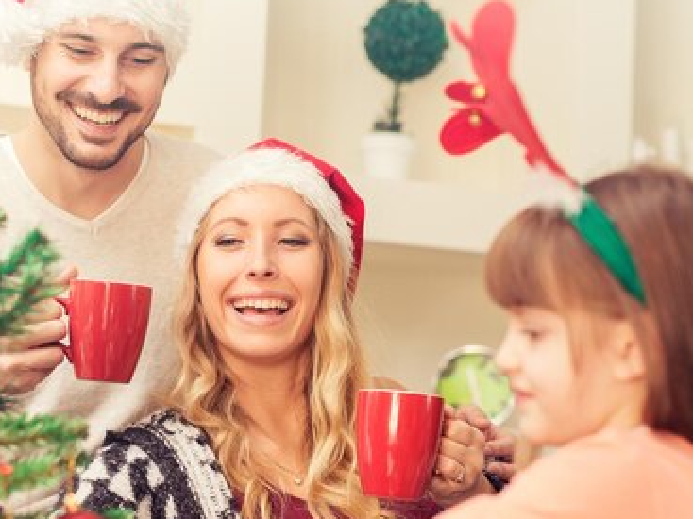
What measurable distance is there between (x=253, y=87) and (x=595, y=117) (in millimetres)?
763

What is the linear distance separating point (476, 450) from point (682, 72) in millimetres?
2018

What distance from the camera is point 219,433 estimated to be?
5.86 feet

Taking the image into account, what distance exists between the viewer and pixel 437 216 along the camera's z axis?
2.81 m

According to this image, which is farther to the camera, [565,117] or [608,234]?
[565,117]

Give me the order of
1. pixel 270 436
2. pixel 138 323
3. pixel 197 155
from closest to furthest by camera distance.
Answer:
pixel 138 323 → pixel 270 436 → pixel 197 155

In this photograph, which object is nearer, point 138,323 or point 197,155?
point 138,323

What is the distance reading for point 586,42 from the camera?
2.97 m

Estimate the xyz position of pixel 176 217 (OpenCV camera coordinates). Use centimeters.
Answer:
(-27, -7, 217)

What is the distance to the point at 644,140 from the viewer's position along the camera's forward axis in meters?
3.41

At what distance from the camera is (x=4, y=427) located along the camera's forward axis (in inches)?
40.7

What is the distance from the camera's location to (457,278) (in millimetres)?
3153

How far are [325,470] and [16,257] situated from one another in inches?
33.8

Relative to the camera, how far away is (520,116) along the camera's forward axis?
1.07 meters

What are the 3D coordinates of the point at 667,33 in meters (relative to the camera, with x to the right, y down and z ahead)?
(0.78, -0.55, 3.45)

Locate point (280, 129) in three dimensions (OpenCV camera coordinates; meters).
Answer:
(-0.15, -0.29, 3.07)

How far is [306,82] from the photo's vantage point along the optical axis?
10.1 feet

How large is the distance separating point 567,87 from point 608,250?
1.97m

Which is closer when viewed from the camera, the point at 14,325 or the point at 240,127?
the point at 14,325

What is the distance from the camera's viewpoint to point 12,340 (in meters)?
1.08

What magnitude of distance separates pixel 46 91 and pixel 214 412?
0.55 meters

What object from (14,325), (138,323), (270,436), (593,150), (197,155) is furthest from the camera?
(593,150)

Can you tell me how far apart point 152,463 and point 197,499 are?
0.23ft
